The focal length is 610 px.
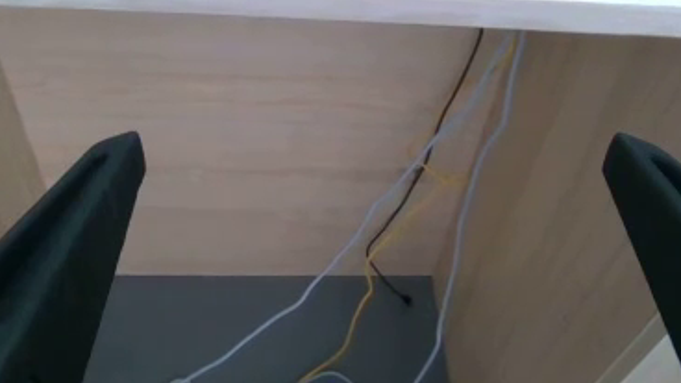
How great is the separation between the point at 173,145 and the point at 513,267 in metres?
0.565

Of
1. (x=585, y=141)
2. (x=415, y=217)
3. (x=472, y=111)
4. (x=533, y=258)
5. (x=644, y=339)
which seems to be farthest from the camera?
(x=415, y=217)

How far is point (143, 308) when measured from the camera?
121.9 cm

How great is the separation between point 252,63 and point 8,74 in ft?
1.164

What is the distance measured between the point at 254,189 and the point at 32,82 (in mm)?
392

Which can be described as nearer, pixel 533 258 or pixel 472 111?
pixel 533 258

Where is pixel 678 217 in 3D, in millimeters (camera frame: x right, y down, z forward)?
(60, 5, 111)

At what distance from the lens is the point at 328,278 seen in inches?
50.79

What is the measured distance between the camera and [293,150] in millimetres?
1034

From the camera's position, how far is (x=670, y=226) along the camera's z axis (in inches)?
4.49

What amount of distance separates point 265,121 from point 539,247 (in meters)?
0.453

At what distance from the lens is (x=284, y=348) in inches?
46.86

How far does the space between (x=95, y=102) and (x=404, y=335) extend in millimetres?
710

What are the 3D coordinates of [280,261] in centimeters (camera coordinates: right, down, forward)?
(-12.1, 14.2, 126.3)

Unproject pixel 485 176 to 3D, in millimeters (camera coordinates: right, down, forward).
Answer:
(235, -24, 1008)

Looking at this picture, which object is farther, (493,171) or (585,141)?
(493,171)

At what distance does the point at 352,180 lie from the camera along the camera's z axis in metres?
1.097

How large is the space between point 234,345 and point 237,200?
0.282 meters

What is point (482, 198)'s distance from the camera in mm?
1027

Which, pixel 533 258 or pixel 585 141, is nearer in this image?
pixel 585 141

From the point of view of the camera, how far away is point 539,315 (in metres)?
0.819

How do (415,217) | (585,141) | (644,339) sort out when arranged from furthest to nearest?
(415,217) > (585,141) > (644,339)

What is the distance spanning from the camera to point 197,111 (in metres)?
0.964
